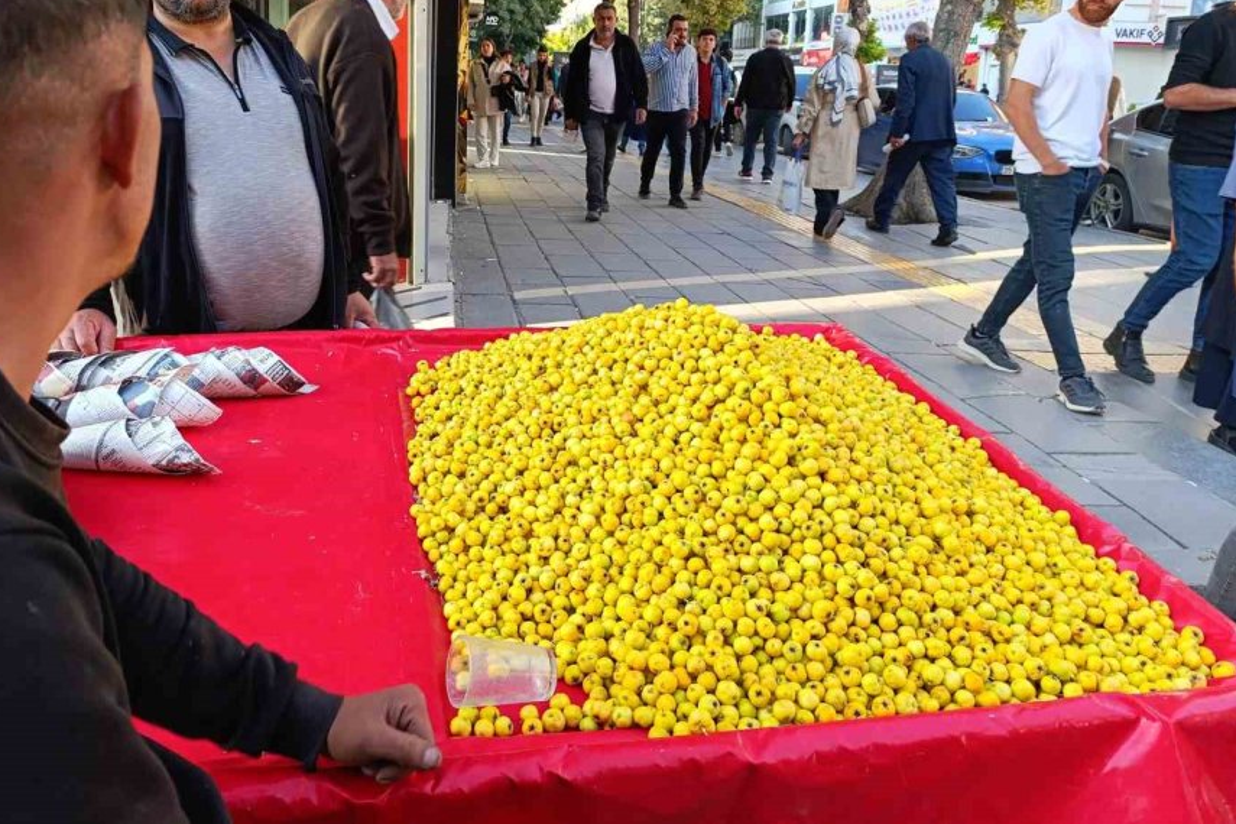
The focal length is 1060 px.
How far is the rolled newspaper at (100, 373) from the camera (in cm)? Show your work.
Opposite edges: (40, 375), (187, 364)
Real size ≈ 34.6 cm
Size in pixels = sqrt((187 - 40)^2 + (375 - 364)^2) = 147 px
Depth = focal length * real size / size in pixels = 1060 * 34.6 / 147 = 249.5 cm
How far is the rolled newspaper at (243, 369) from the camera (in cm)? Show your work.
Opposite edges: (186, 380), (301, 375)
Real size ≈ 27.8 cm
Size in pixels = sqrt((301 - 186)^2 + (380 - 375)^2) = 115 px
Depth = focal length * real size / size in pixels = 1060 * 27.8 / 115 = 256.2 cm
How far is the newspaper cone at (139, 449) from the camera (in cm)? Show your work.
Opposite edges: (63, 463), (212, 464)
Real size ≈ 29.8 cm
Size in pixels = sqrt((212 - 63)^2 + (464 - 463)^2) = 149 px
Depth = focal length * real size / size in pixels = 1060 * 29.8 / 149 = 212.0 cm
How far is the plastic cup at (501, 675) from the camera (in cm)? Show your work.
Opposite edges: (445, 671), (557, 671)
Real size ≈ 16.7 cm
Size in pixels = 557 - 445 = 112 px
Depth = focal length * real size / size in pixels = 1060 * 16.7 / 112 = 158.1 cm
